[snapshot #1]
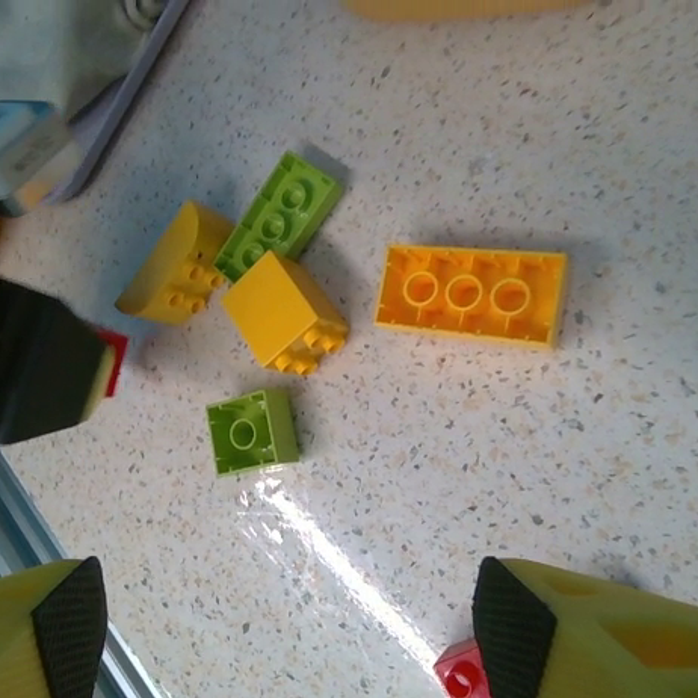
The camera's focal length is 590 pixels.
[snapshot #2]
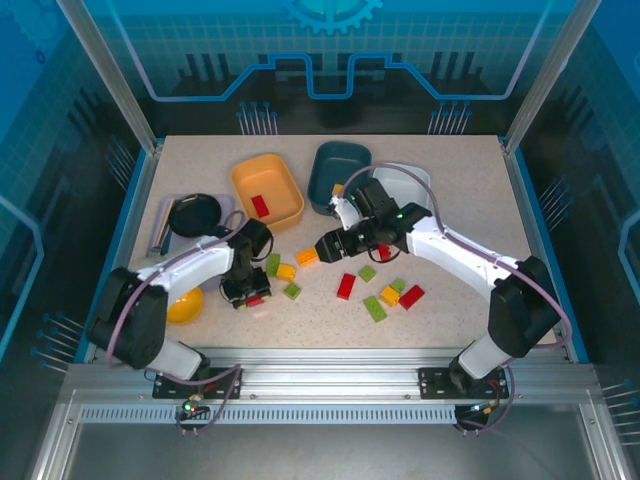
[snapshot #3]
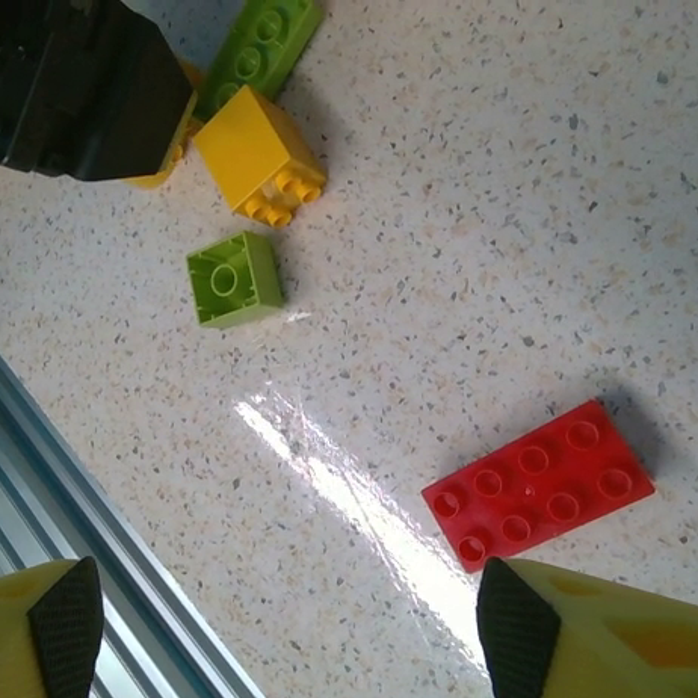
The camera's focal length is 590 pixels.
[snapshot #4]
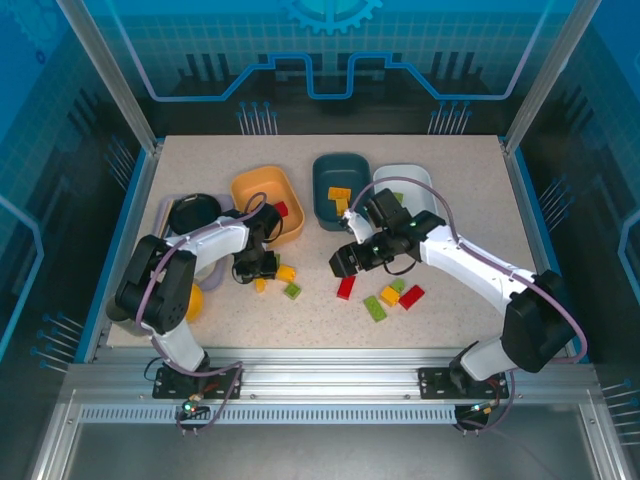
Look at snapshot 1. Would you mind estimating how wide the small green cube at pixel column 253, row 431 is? Edge to edge, the small green cube at pixel column 253, row 431 spans 37 mm.
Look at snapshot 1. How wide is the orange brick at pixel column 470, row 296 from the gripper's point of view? In reality, the orange brick at pixel column 470, row 296 is 31 mm wide.
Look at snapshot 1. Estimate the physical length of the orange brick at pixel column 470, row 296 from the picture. A ruler laid along the orange brick at pixel column 470, row 296 would read about 64 mm.
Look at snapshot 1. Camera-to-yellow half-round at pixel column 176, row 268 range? Along the camera's viewing axis, the yellow half-round at pixel column 176, row 268 is 268 mm out.
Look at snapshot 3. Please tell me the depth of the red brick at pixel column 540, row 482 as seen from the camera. The red brick at pixel column 540, row 482 sits 184 mm from the camera.
